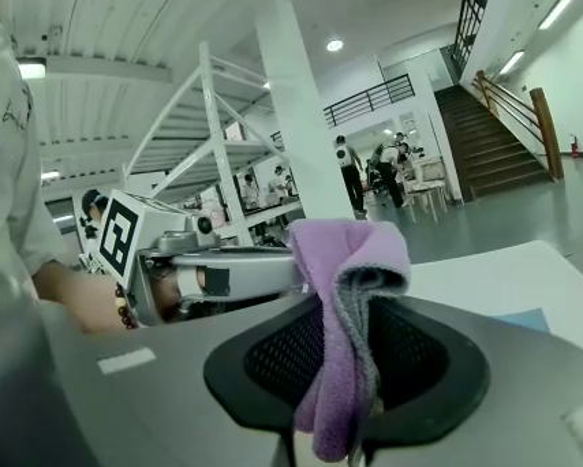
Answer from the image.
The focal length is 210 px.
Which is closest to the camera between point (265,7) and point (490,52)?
Point (265,7), by the look of it.

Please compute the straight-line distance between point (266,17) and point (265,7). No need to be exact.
Somewhere around 10 centimetres.

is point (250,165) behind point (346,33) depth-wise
no

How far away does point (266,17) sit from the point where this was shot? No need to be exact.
Roughly 100 centimetres.

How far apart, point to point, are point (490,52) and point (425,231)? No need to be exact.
My estimate is 397 centimetres.

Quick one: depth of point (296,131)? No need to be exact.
116 centimetres from the camera.

